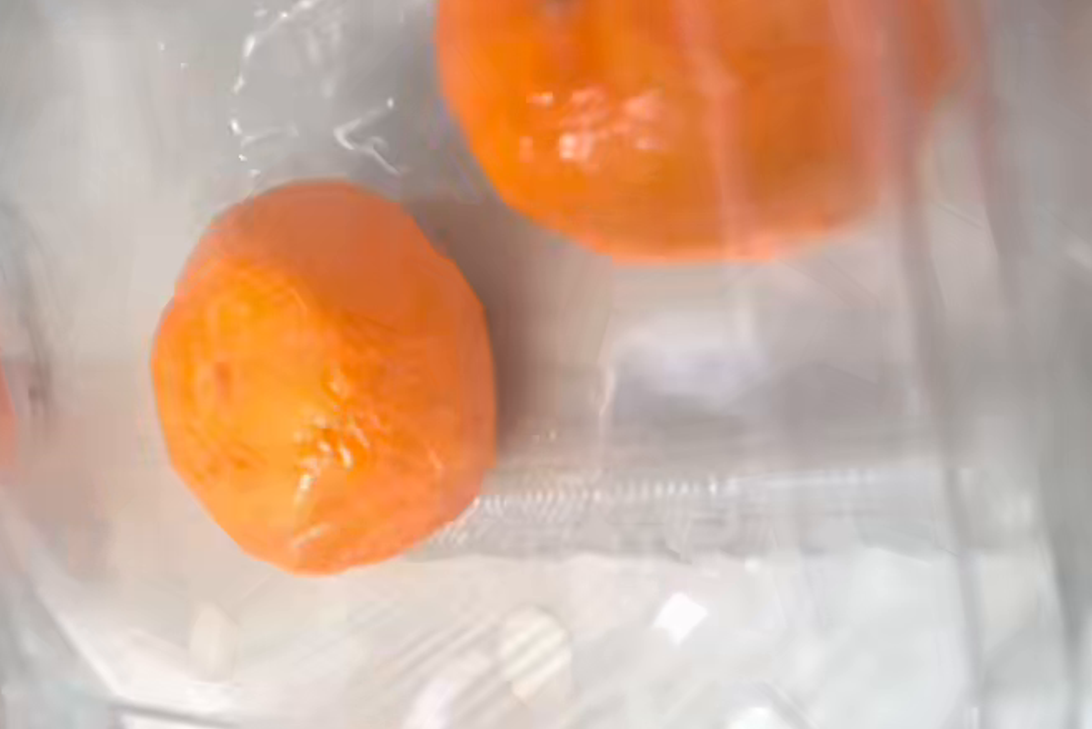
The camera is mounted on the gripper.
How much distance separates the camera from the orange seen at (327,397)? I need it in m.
0.163 metres from the camera.

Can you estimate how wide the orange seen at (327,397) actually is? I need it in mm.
Just about 55 millimetres.

